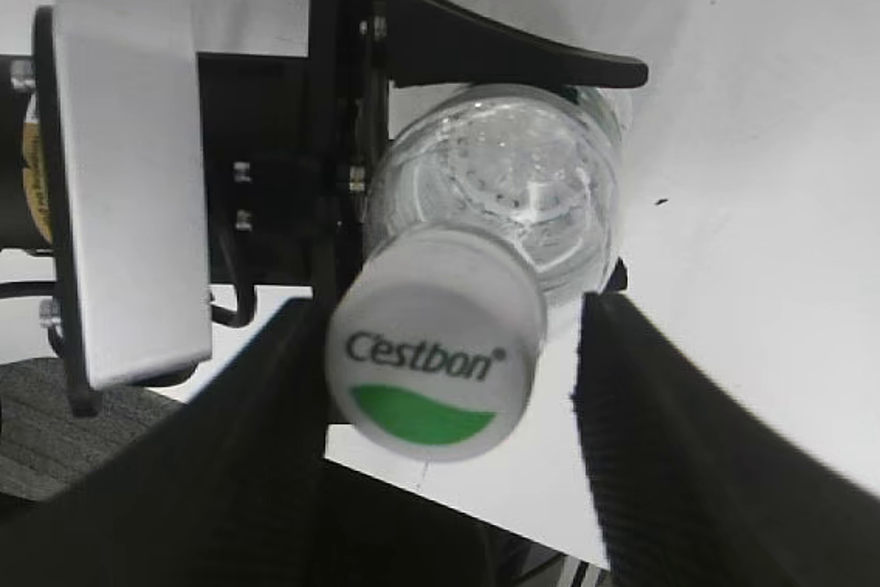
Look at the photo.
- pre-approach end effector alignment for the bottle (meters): right 0.000 and up 0.016
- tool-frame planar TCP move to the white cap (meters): left 0.003 and up 0.012
